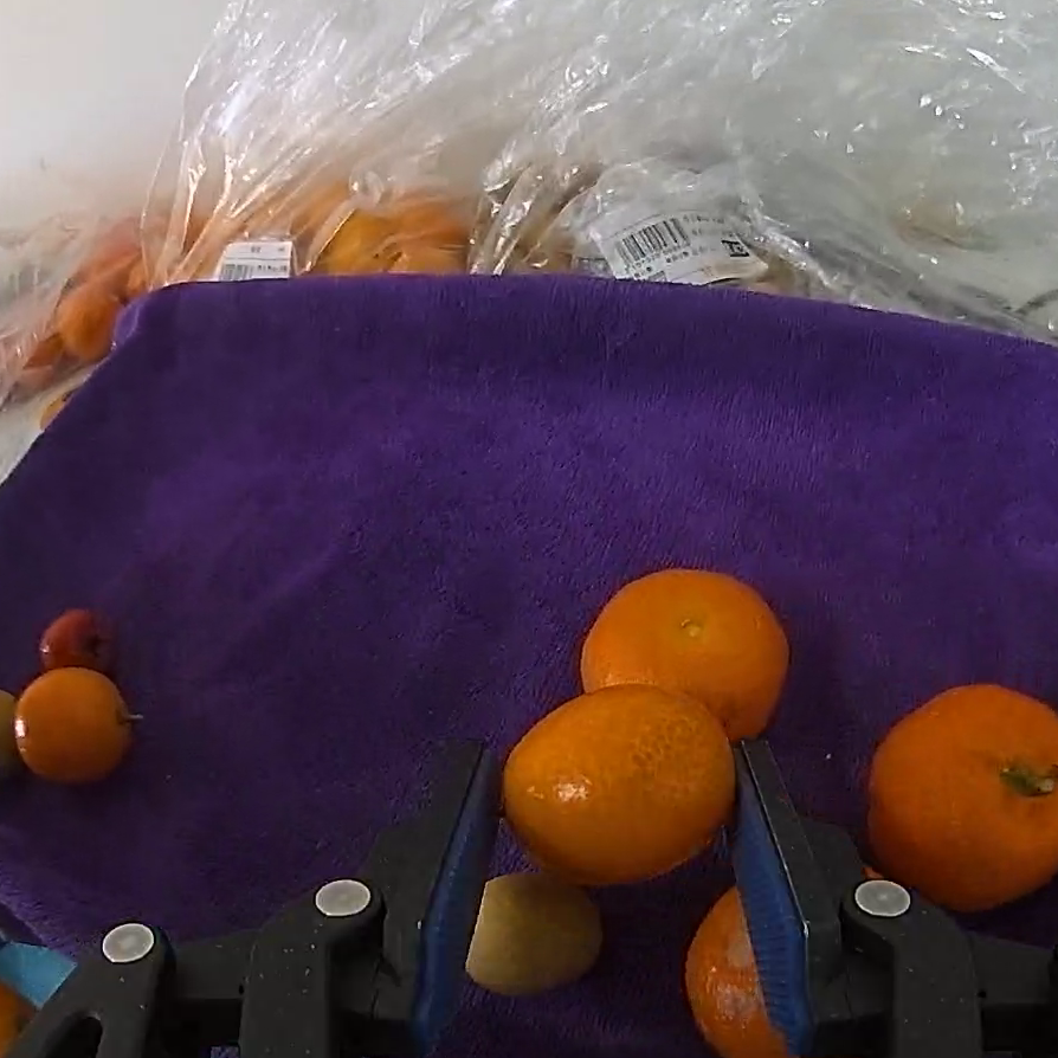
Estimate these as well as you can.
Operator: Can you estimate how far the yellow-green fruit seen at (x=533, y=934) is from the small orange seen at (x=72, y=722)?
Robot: My estimate is 0.123 m.
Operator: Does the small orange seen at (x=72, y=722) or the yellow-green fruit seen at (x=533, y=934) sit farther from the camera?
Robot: It's the small orange.
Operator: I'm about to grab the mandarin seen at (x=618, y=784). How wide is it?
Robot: Best guess: 0.034 m.
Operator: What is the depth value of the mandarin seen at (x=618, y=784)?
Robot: Estimated at 0.100 m.
